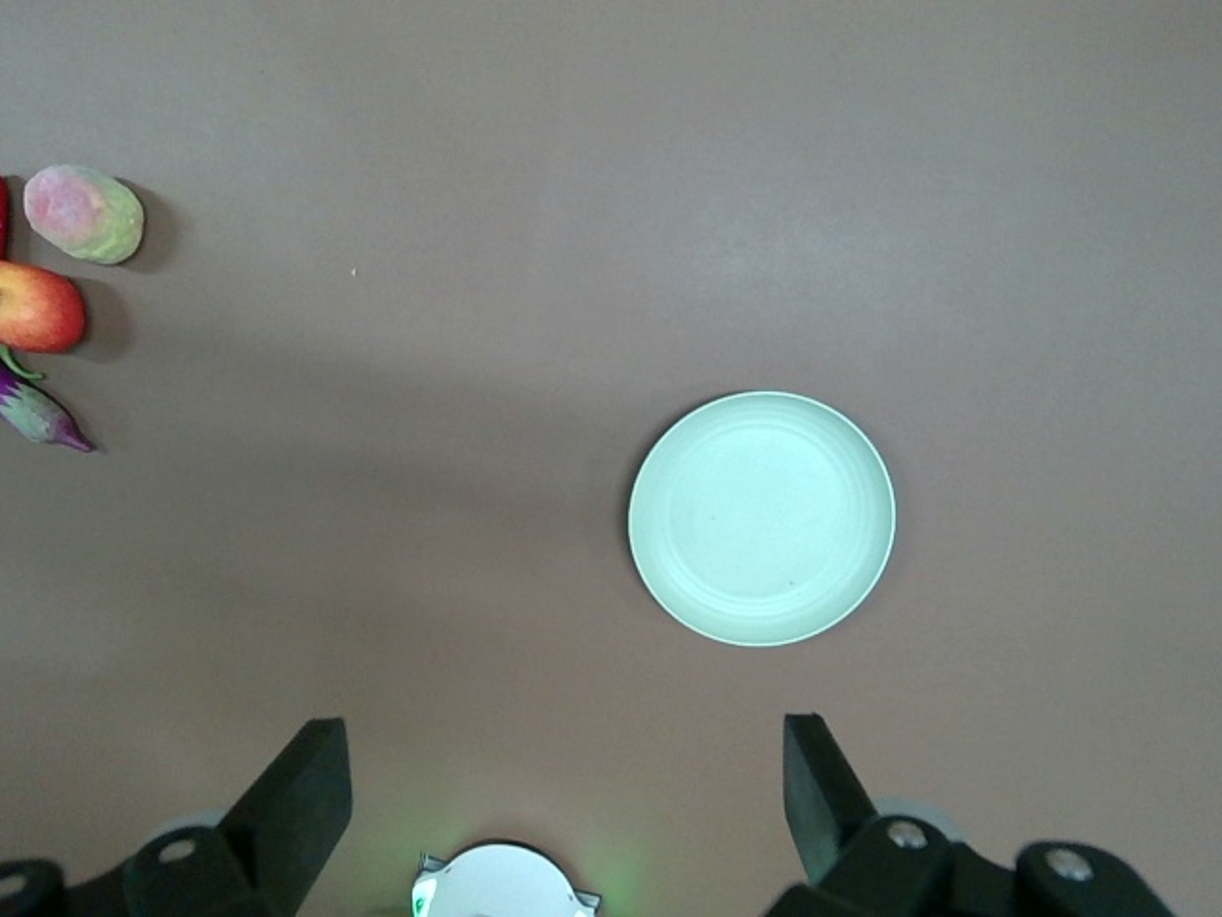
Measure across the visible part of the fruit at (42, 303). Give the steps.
Physical span ≈ 6.9 cm
Edges: (42, 270), (42, 352)
Span in the image = 352 - 270 = 82 px
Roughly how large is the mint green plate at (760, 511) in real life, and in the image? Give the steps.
Physical span ≈ 22.2 cm
Edges: (629, 518), (894, 518)
Span in the image = 894 - 629 = 265 px
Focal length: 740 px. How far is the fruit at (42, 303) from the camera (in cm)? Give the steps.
Distance from the camera = focal length * physical span / span in the image = 740 * 6.9 / 82 = 62.3 cm
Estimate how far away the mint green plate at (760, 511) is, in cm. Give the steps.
Distance from the camera = focal length * physical span / span in the image = 740 * 22.2 / 265 = 62.0 cm
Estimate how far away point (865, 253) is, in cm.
59.3
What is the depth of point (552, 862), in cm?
72.4
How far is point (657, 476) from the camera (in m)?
0.628
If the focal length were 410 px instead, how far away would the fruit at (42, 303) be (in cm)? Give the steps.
Distance from the camera = focal length * physical span / span in the image = 410 * 6.9 / 82 = 34.5 cm
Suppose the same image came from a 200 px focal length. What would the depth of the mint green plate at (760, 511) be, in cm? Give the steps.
Distance from the camera = focal length * physical span / span in the image = 200 * 22.2 / 265 = 16.8 cm
